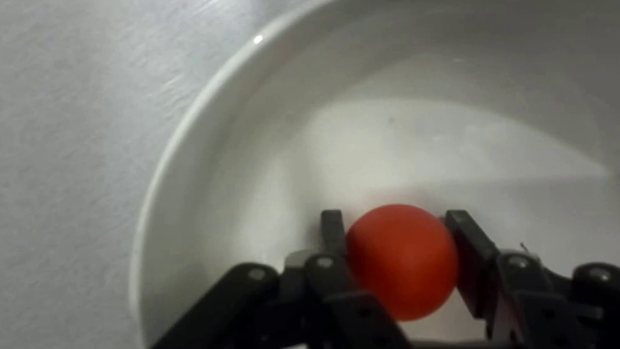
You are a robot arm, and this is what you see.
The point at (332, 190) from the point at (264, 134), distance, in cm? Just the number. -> 4.1
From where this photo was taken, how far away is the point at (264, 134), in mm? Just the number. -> 143
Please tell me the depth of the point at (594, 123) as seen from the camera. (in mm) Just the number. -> 147
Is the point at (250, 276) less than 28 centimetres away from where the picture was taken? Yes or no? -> Yes
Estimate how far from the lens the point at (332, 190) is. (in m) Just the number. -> 0.172
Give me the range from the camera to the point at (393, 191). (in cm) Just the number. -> 17.3
